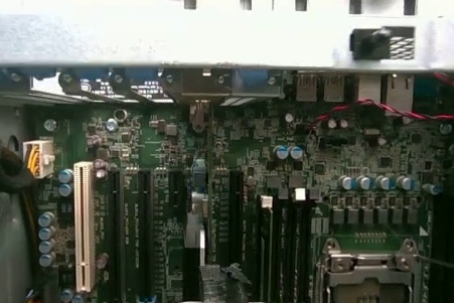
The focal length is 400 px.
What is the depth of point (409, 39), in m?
0.119
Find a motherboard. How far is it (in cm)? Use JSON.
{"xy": [305, 191], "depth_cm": 25.8}
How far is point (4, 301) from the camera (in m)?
0.239
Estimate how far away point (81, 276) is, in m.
0.262
